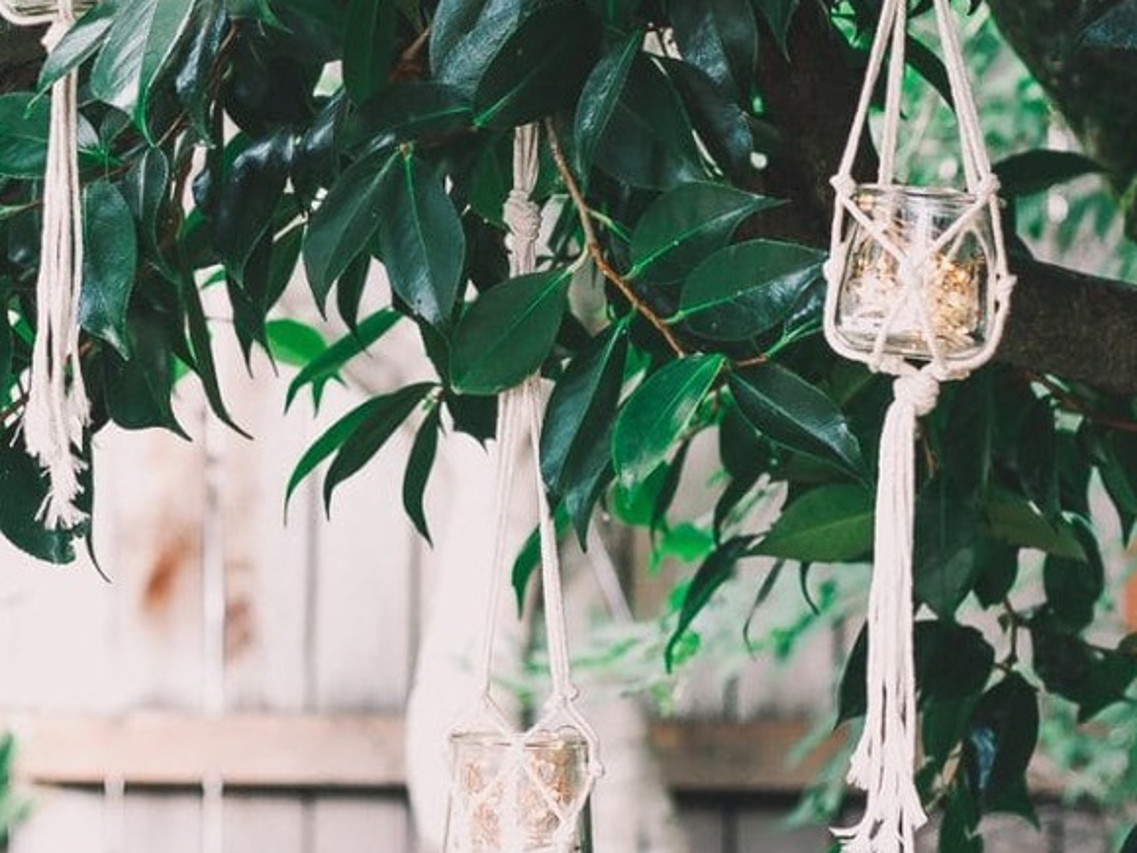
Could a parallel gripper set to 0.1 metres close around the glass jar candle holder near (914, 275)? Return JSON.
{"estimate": true}
